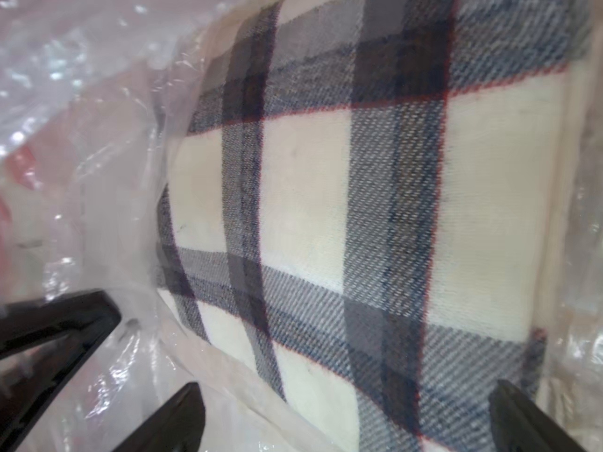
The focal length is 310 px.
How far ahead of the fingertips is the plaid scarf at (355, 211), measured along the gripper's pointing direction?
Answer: Roughly 82 mm.
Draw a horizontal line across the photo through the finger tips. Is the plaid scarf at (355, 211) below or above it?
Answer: Above.
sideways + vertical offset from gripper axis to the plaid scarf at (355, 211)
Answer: 6 mm right / 23 mm up.
